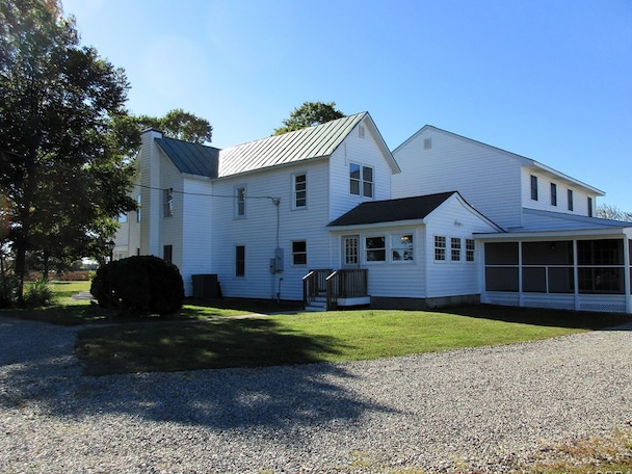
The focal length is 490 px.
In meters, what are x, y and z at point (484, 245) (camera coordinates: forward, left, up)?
(20.45, -6.97, -0.37)

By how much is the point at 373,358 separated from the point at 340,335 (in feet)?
7.67

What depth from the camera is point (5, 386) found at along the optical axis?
21.5ft

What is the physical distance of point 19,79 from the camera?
18988 millimetres

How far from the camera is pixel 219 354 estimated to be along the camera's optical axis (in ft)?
27.2

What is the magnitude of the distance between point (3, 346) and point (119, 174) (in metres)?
13.7

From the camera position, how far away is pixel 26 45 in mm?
18688

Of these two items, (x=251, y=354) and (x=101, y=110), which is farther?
(x=101, y=110)

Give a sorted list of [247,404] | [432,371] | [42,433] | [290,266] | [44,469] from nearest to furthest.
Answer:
[44,469], [42,433], [247,404], [432,371], [290,266]

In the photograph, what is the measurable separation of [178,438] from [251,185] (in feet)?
60.6

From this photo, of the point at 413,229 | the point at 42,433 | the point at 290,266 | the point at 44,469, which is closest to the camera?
the point at 44,469

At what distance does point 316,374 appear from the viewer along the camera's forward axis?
7.01m

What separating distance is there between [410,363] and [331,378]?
5.37 ft

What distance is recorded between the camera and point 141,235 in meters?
25.2

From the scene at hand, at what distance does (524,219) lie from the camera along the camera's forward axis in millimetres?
22329

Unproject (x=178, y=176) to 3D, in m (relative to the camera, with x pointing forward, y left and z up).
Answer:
(23.34, 6.50, 2.87)

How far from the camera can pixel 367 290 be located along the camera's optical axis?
18.1 meters

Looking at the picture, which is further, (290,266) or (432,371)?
(290,266)

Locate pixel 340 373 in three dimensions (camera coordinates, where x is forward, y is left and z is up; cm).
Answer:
(705, -35, -195)

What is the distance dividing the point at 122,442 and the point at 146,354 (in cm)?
400

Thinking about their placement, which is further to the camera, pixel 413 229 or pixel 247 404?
pixel 413 229

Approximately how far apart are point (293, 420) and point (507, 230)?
1969 centimetres

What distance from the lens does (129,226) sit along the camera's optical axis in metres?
26.8
